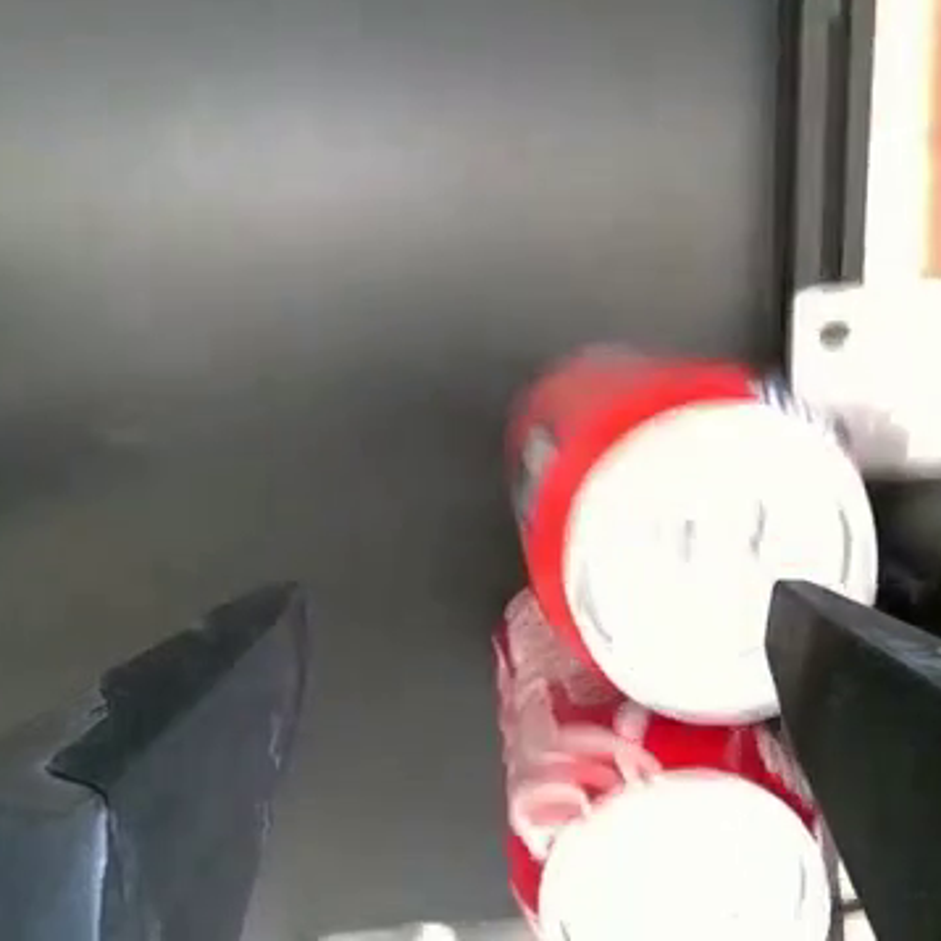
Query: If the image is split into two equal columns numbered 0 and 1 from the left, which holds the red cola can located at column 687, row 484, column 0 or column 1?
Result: column 1
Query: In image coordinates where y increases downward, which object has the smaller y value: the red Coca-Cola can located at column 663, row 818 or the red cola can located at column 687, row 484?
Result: the red cola can
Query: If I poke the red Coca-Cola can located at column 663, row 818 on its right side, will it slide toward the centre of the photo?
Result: yes
